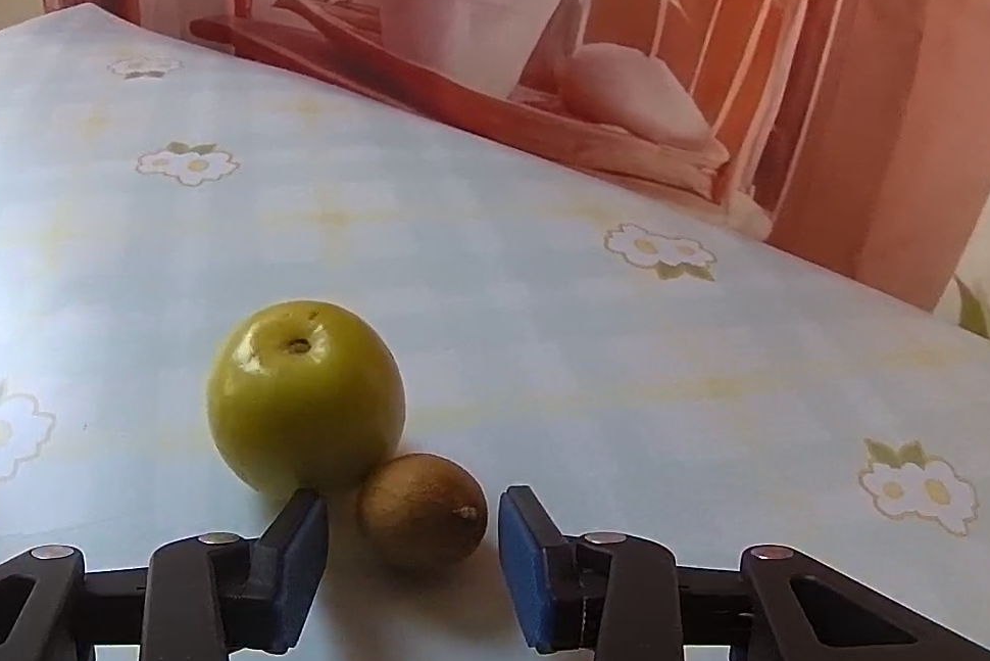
If this photo were rotated 180 degrees, would the green apple end up left of centre? Answer: no
To drag the green apple toward the centre of the photo, which way should it be pulled, right or left? Answer: right
A scanner reads this picture one horizontal line at a time, beginning with the top line. Which of the green apple or the small brown fruit near (421, 511) does it reach first? Answer: the green apple
In top-left-origin pixel coordinates, would checking whether the y of the small brown fruit near (421, 511) is below the y of the green apple numerically return true? Answer: no
